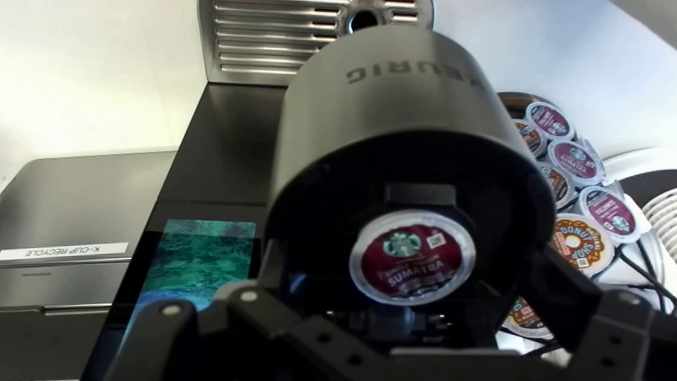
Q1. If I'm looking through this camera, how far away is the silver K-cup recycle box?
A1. 42.4 cm

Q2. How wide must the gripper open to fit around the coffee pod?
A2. 5.0 cm

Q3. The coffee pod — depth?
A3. 17.0 cm

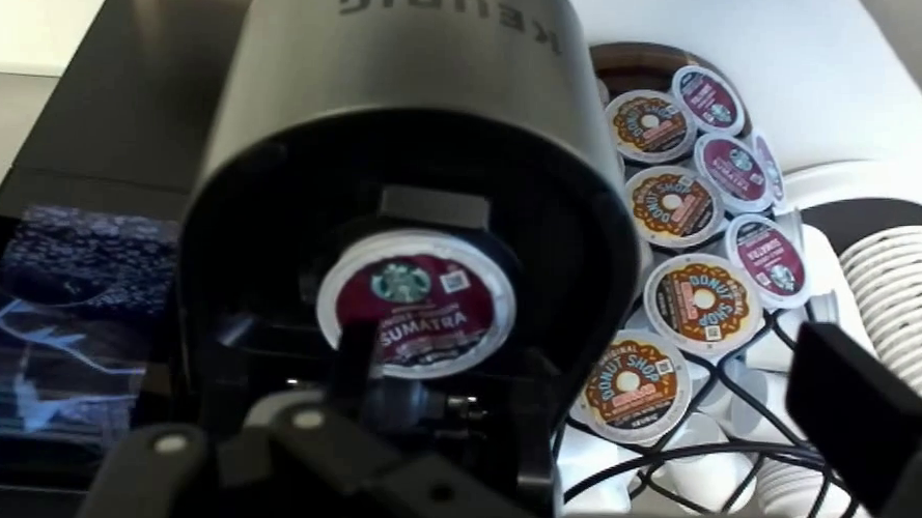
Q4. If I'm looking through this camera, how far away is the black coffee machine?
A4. 17.6 cm

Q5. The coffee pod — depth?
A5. 19.0 cm

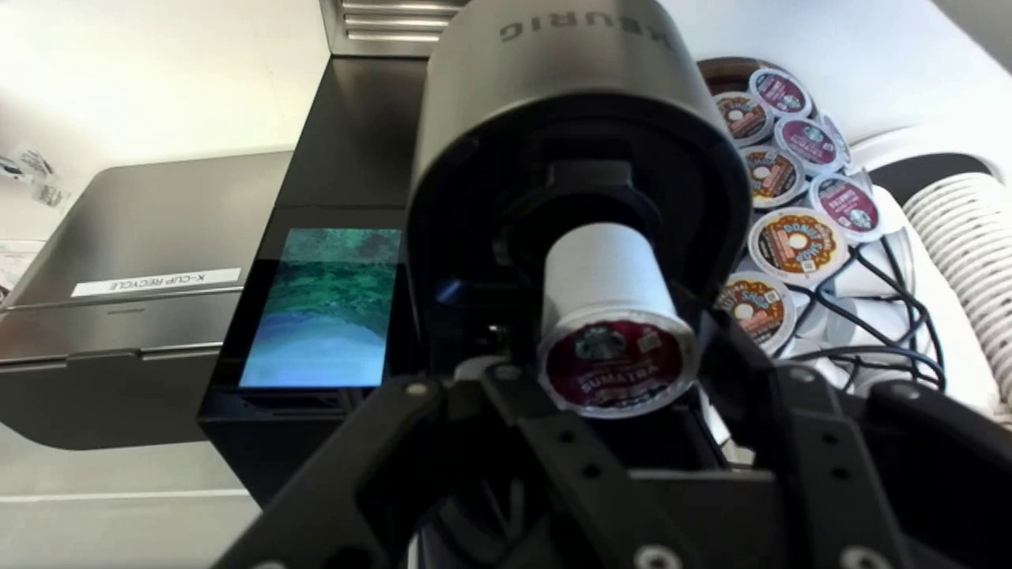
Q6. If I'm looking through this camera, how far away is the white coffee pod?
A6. 16.1 cm

